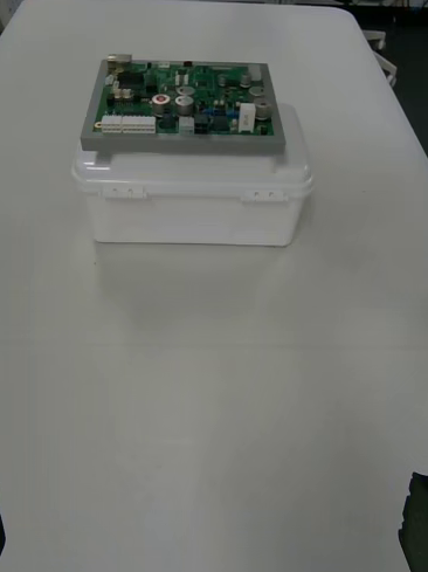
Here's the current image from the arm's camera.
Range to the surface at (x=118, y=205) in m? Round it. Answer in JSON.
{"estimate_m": 0.48}
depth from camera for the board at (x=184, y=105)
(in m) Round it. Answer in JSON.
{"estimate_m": 0.45}
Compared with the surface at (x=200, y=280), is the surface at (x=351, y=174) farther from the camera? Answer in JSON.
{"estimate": true}
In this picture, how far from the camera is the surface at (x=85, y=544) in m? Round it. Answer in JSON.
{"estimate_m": 0.34}
